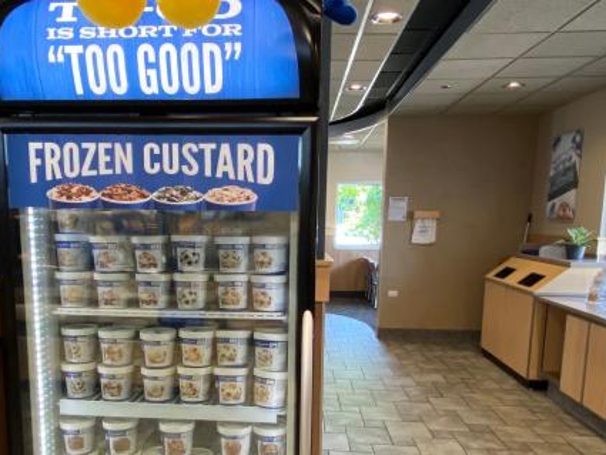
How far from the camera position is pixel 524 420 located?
4.29 metres

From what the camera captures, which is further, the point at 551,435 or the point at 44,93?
the point at 551,435

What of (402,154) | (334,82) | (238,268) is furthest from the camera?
(402,154)

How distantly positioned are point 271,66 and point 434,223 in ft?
20.2

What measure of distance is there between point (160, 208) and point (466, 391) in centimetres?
431

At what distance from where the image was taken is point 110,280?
1.51m

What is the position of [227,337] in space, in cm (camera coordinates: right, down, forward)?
(-22, 32, 152)

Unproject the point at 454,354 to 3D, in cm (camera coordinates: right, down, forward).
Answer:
(176, 153, 640)

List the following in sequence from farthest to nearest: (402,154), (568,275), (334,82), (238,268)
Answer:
(402,154) → (334,82) → (568,275) → (238,268)

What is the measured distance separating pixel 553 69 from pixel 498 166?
2.21m

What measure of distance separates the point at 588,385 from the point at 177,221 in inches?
149

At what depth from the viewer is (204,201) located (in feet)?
4.45

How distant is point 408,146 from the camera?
722 centimetres

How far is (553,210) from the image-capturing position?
6.41m

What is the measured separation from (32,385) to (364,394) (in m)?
3.75

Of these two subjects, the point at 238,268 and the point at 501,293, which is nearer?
the point at 238,268

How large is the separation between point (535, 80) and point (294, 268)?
188 inches

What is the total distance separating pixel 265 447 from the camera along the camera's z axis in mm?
1500

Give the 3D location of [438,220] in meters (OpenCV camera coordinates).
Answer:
(1.70, -0.03, 7.18)

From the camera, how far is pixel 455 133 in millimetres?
7212

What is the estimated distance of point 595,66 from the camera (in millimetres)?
4989

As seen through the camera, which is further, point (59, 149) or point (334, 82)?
point (334, 82)

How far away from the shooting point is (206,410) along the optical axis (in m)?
1.44
